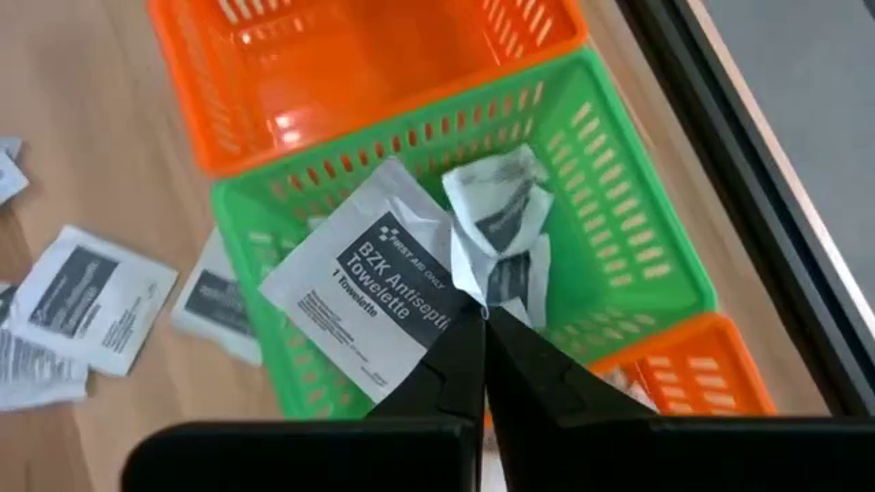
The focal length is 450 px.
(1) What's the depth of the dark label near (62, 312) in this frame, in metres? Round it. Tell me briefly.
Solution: The dark label near (62, 312) lies at roughly 0.20 m from the camera.
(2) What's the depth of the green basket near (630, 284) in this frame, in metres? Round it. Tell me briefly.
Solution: The green basket near (630, 284) lies at roughly 0.19 m from the camera.
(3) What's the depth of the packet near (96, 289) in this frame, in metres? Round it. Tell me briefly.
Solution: The packet near (96, 289) lies at roughly 0.20 m from the camera.
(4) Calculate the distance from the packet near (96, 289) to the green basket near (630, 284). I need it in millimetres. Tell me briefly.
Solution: The distance from the packet near (96, 289) to the green basket near (630, 284) is 239 mm.
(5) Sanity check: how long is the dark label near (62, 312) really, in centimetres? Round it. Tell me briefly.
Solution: In real life, the dark label near (62, 312) is about 4 cm long.
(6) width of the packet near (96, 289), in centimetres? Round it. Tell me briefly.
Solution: Edge to edge, the packet near (96, 289) spans 6 cm.
